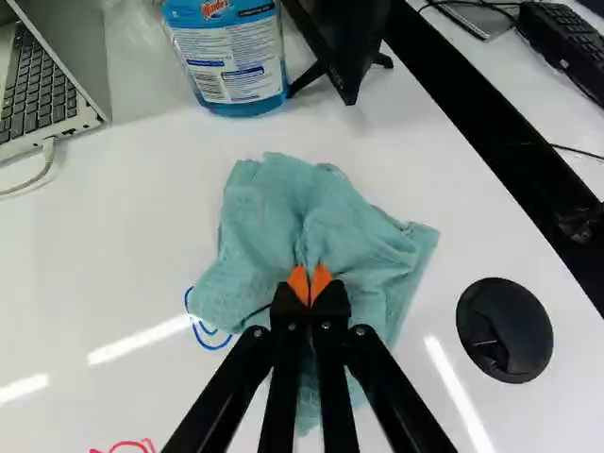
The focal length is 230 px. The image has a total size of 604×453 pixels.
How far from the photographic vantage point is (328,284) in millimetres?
159

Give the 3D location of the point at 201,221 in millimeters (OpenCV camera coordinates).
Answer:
(-112, -14, 233)

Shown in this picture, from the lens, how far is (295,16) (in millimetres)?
262

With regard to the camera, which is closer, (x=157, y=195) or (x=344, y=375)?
(x=344, y=375)

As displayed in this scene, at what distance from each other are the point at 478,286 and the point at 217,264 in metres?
0.24

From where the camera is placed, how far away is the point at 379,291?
18.9 cm

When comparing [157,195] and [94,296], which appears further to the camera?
[157,195]

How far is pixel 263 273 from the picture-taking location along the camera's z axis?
190 mm

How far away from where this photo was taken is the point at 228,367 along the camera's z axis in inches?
4.13

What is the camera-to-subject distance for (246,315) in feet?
0.60

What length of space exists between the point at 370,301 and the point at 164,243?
0.669ft

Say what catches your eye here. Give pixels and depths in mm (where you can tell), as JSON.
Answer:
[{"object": "red squiggle", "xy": [132, 444]}, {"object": "open laptop", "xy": [47, 79]}, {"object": "round black cover", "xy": [504, 331], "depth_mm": 197}]

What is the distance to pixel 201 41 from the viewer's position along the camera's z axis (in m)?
0.20

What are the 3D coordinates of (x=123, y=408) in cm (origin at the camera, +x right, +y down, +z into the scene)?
(-15.1, 14.1, 17.8)

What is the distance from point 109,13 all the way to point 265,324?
0.56 metres

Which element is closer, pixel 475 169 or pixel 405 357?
pixel 405 357

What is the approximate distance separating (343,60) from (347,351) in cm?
23.9

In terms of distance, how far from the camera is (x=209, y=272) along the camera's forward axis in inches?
7.59
